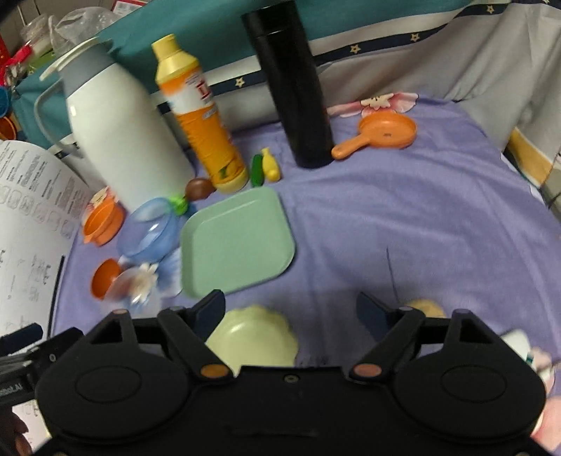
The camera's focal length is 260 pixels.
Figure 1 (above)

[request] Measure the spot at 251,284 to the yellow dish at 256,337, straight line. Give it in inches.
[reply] 2.3 in
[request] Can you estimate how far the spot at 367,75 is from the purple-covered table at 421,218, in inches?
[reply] 9.7 in
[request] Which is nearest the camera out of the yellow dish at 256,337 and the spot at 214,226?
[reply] the yellow dish at 256,337
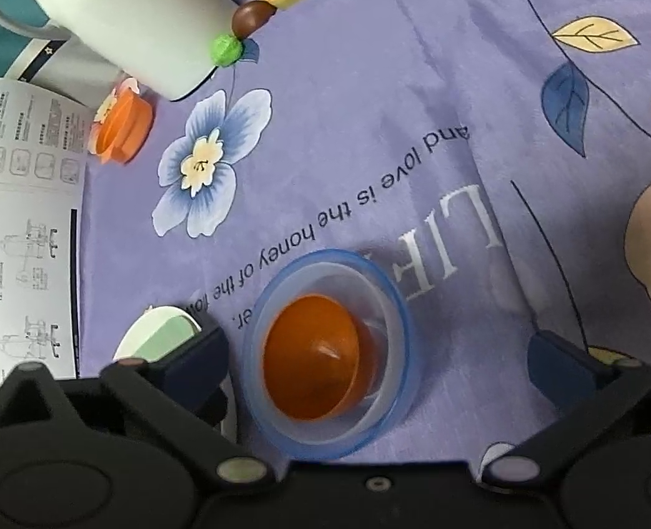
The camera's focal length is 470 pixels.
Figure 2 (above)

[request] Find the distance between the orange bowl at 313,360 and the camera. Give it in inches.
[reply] 9.5 in
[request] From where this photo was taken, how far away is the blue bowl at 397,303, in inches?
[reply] 7.9 in
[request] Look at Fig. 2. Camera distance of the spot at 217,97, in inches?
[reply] 17.7 in
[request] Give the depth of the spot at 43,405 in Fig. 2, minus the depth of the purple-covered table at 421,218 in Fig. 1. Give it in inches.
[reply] -7.3 in
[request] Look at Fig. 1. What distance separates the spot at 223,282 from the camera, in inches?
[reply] 11.1 in
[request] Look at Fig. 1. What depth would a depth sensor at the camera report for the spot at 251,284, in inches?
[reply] 10.6 in
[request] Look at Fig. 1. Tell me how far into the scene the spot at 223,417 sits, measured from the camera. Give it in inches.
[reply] 1.6 in
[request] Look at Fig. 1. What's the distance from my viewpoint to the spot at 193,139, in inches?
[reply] 11.9 in
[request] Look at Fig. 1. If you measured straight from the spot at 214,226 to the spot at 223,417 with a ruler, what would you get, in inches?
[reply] 12.4 in
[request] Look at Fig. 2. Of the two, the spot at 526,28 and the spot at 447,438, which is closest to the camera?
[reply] the spot at 447,438
